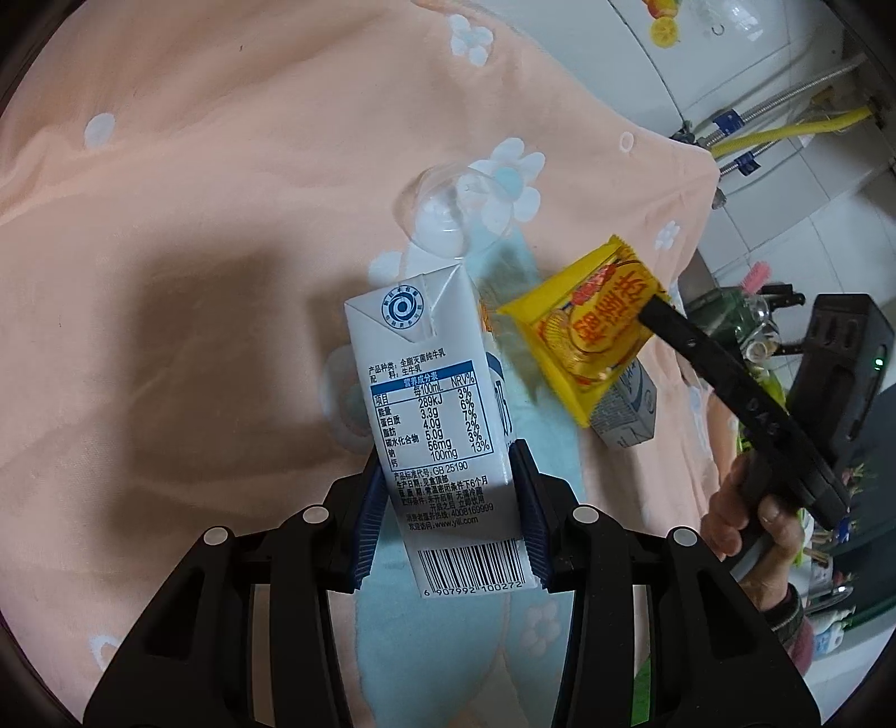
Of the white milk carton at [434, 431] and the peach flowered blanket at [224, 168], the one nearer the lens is the white milk carton.
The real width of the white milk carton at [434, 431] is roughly 0.038m.
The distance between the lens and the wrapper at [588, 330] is 0.187m.
